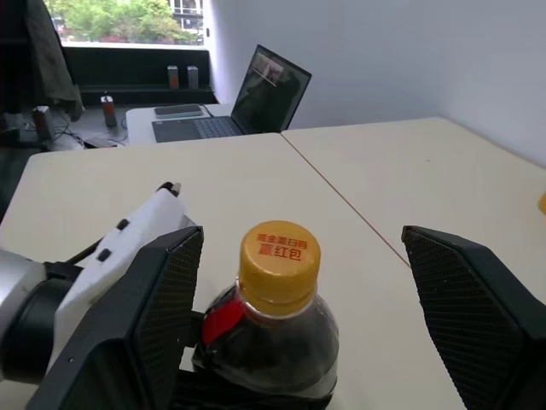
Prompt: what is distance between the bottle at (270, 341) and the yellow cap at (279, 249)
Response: 4.0cm.

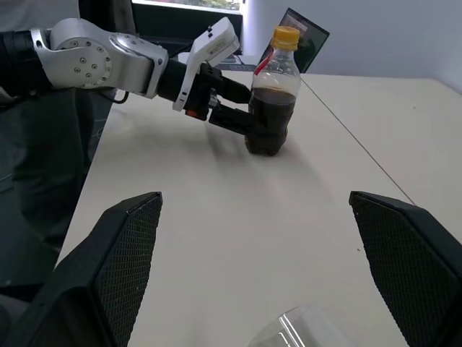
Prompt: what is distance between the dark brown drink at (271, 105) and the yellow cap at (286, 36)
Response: 7.7cm.

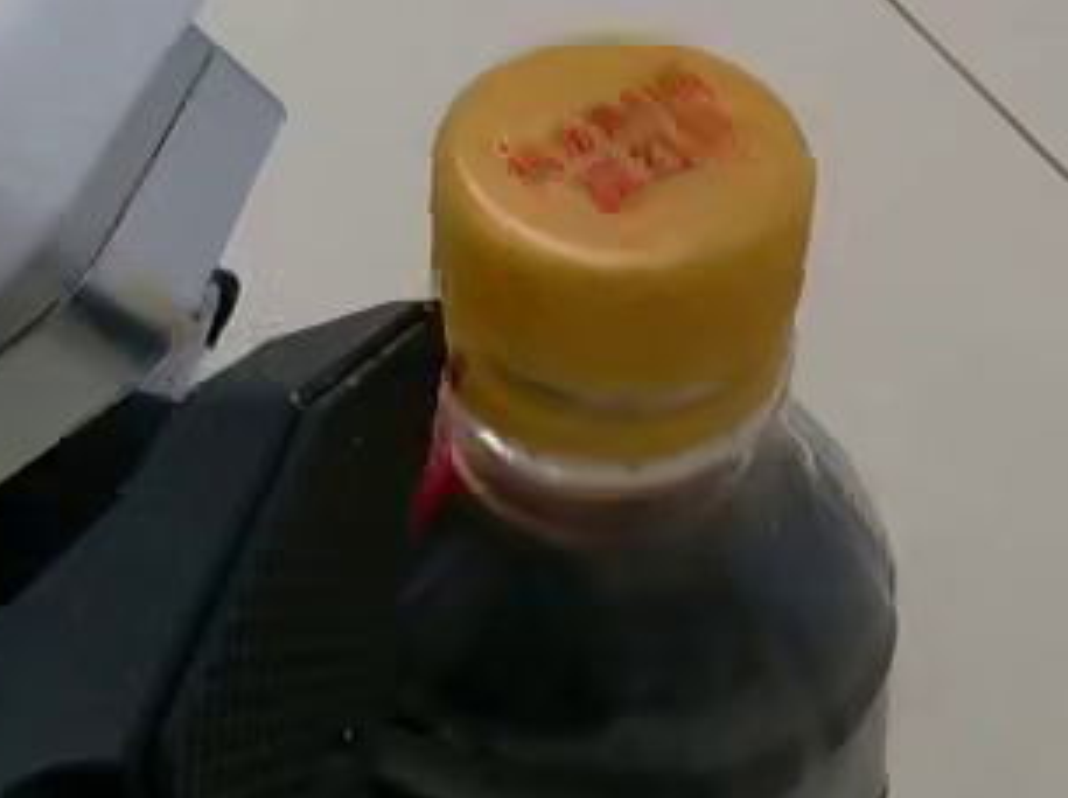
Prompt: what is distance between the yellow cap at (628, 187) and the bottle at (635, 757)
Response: 5.3cm.

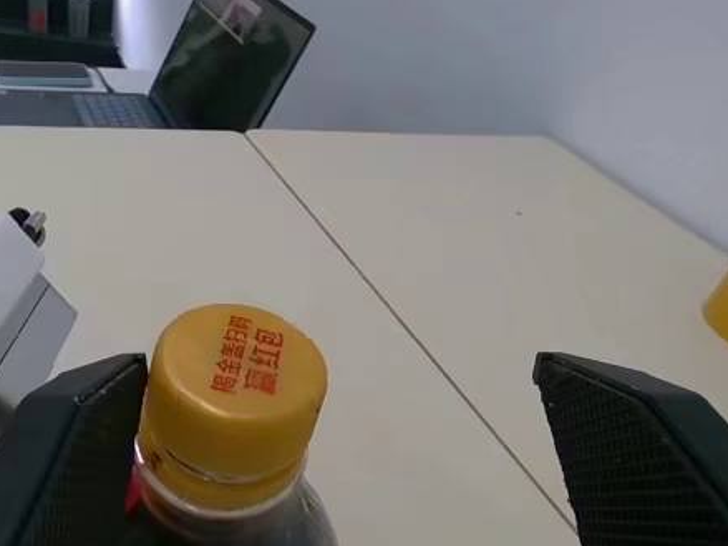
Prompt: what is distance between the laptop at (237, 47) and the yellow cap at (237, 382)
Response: 87.0cm.

